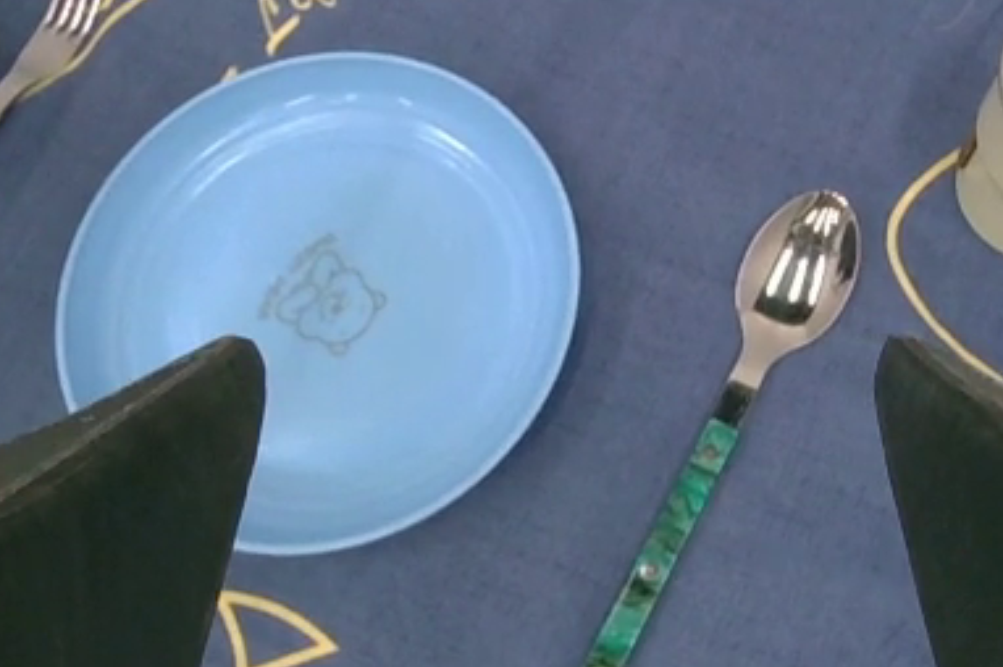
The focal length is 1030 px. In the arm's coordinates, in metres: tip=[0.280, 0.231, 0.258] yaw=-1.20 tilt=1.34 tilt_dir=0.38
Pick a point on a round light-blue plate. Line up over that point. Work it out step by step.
Round light-blue plate: pixel (319, 292)
Spot straight below the gripper: (614, 582)
Offset right in the image ≈ -0.115 m
Offset up in the image ≈ 0.109 m
Image right, in the arm's axes = (cos(yaw), sin(yaw)) = (cos(-1.20), sin(-1.20)) = (0.362, -0.932)
Image up, in the arm's axes = (-sin(yaw), cos(yaw)) = (0.932, 0.362)
Move = offset right · image right + offset up · image up = -0.115 · (0.362, -0.932) + 0.109 · (0.932, 0.362) = (0.060, 0.147) m
Goal = tip + move = (0.280, 0.231) + (0.060, 0.147) = (0.340, 0.378) m
Length of the move = √(0.060² + 0.147²) = 0.159 m
Lined up before moving (within 0.02 m)? 0.159 ≥ 0.02, so no
